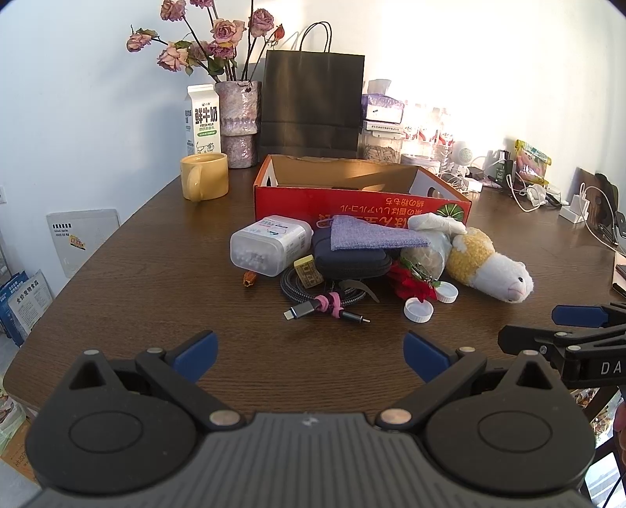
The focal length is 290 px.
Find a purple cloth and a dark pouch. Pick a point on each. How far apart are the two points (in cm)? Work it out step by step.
Purple cloth: pixel (348, 235), depth ≈ 30.4 cm
Dark pouch: pixel (355, 263), depth ≈ 26.4 cm
Offset across the image ≈ 2.9 cm
Depth offset = 30.4 - 26.4 = 4.0 cm
Total distance = √(offset across the image² + depth offset²) = √(2.9² + 4.0²) = 4.9 cm
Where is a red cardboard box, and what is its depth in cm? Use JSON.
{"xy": [312, 189], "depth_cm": 38.2}
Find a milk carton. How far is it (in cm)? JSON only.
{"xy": [203, 99], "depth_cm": 59.2}
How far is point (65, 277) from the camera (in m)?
1.021
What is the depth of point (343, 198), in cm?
39.0
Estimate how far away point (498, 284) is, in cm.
28.5
